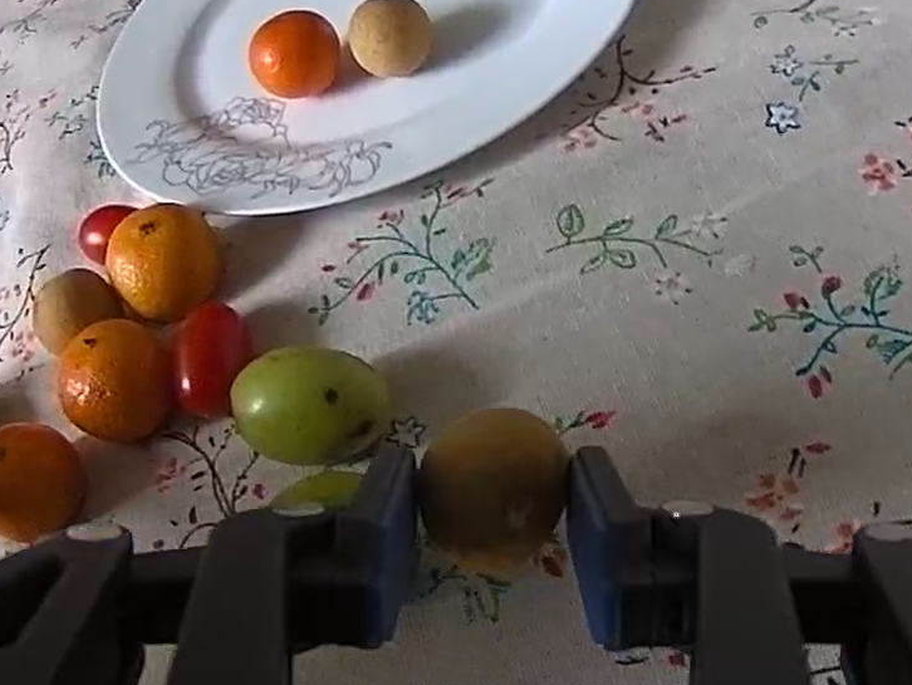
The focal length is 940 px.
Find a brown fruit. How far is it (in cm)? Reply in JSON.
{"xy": [496, 504], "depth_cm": 13.6}
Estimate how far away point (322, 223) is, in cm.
26.3
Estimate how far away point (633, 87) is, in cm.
26.9
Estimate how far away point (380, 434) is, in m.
0.209
